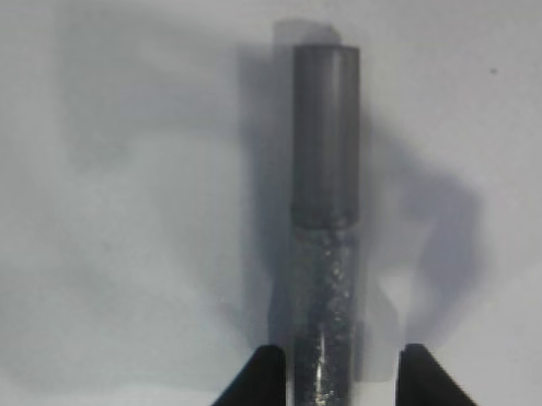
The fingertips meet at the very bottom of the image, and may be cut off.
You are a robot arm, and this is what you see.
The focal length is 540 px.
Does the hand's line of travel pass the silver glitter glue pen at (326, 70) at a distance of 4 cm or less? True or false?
false
